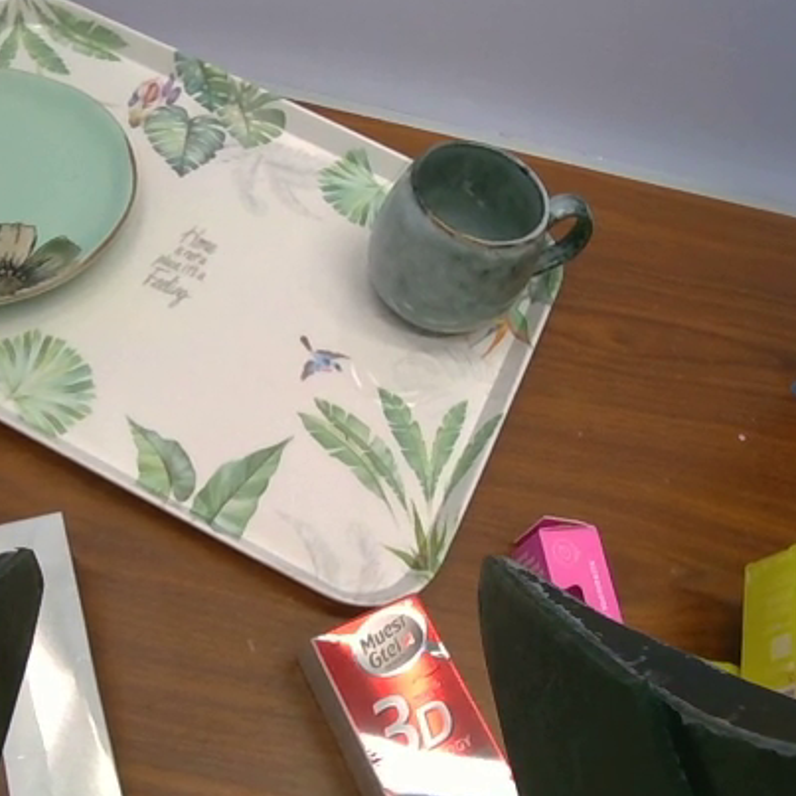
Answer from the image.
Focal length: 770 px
If the pink carton at (x=559, y=550) were picked up and set down at the red carton at (x=429, y=765), it would have traveled across the image to the left.
Considering only the image's vertical axis, the way the pink carton at (x=559, y=550) lies from the grey mug is down.
To get to the spot where the grey mug at (x=459, y=238) is, the red carton at (x=429, y=765) should go, by the camera's axes, 2.7 cm right, 24.3 cm up and 7.2 cm forward.
